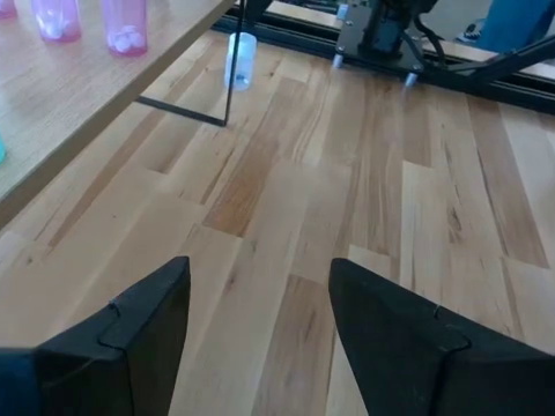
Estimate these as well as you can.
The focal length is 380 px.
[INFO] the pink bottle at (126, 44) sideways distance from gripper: left by 3 in
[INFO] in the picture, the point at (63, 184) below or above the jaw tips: above
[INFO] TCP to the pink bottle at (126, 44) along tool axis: 5 in
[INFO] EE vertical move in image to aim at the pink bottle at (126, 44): up
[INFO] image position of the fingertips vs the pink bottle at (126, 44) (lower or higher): lower
